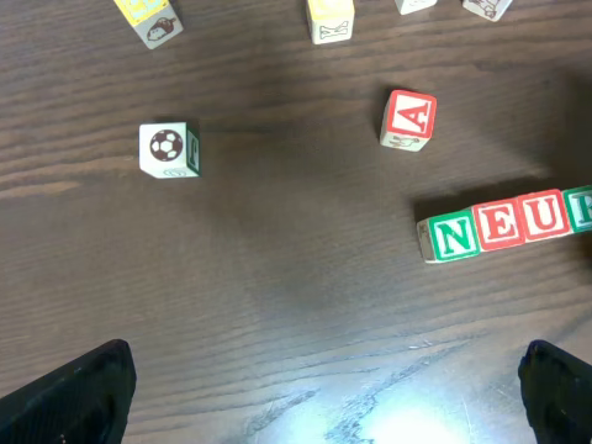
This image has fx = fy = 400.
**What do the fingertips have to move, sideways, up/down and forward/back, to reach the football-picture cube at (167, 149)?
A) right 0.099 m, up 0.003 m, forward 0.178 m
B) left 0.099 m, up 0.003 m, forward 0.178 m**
B

